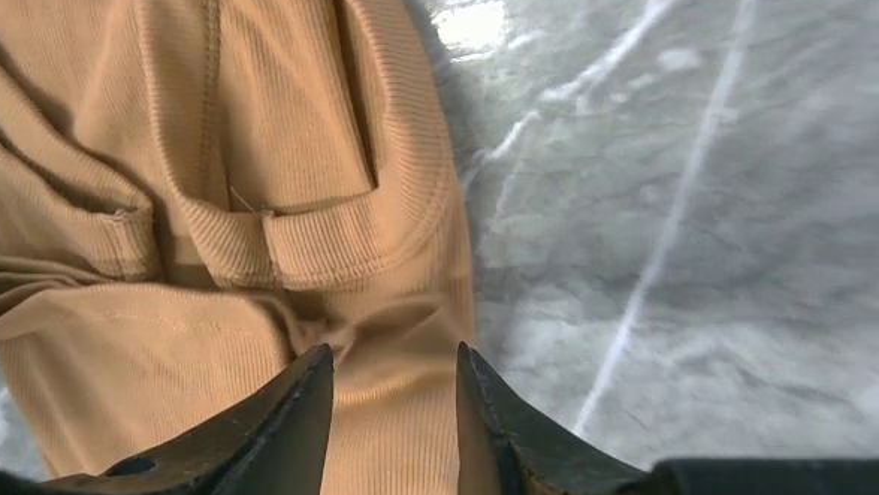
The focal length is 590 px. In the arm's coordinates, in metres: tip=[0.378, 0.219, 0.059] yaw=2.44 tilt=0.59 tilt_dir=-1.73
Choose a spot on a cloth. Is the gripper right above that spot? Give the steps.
Cloth: pixel (189, 126)
Going straight down, the gripper lands at: (421, 324)
Gap right in the picture: about -0.074 m
Gap up in the picture: about 0.053 m
Picture right, in the arm's axes = (cos(yaw), sin(yaw)) = (cos(2.44), sin(2.44)) = (-0.764, 0.645)
Picture up, in the arm's axes = (-sin(yaw), cos(yaw)) = (-0.645, -0.764)
Move = gap right * picture right + gap up * picture up = -0.074 * (-0.764, 0.645) + 0.053 * (-0.645, -0.764) = (0.022, -0.088) m
Target = tip + move = (0.378, 0.219) + (0.022, -0.088) = (0.400, 0.131) m
Length of the move = sqrt(0.022^2 + (-0.088)^2) = 0.091 m
Lined up (within 0.02 m)? 0.091 >= 0.02, so no
